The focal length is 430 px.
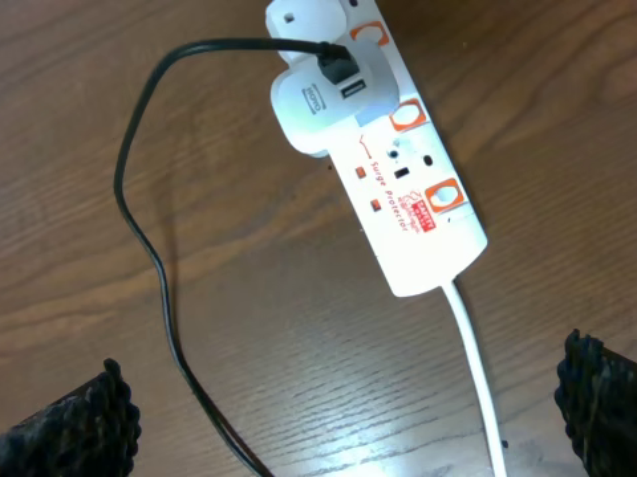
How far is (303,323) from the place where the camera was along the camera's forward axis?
0.299 meters

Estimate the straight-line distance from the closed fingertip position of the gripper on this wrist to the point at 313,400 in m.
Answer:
0.218

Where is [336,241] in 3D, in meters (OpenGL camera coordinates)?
(0.012, -0.002, -0.293)

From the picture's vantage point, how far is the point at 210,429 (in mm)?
316

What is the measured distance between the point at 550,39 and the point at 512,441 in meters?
0.257

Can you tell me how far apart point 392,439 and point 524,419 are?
86mm

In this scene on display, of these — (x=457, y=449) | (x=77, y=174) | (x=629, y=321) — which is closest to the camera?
(x=629, y=321)

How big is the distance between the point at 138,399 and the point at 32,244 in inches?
5.83

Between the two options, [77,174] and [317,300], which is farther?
[77,174]

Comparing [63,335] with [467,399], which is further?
[63,335]

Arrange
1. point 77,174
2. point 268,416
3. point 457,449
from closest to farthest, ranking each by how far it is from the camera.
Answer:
point 457,449, point 268,416, point 77,174

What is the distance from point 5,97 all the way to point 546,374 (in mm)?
446

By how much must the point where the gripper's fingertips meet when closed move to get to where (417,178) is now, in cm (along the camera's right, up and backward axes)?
(5.7, 7.1, -16.1)

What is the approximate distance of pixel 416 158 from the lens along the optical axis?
0.845ft

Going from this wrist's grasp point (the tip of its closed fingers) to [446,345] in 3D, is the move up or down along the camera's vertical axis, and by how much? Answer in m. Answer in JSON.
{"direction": "down", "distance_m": 0.036}

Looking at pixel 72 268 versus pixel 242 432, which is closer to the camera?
pixel 242 432

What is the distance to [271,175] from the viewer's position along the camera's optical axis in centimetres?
30.1

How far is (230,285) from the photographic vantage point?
0.310 m

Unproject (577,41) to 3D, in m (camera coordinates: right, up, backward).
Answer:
(0.161, 0.122, -0.258)

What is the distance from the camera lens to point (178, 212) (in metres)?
0.317

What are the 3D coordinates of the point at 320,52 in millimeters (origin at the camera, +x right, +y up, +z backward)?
(1, 91, -209)

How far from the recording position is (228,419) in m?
0.313

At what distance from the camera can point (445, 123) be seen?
0.906 ft

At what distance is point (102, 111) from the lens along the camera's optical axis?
1.075ft

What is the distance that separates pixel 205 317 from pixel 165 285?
0.124 feet

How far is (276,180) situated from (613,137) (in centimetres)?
21.6

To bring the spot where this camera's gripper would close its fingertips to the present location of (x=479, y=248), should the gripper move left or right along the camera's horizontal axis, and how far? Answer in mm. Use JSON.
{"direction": "right", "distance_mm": 93}
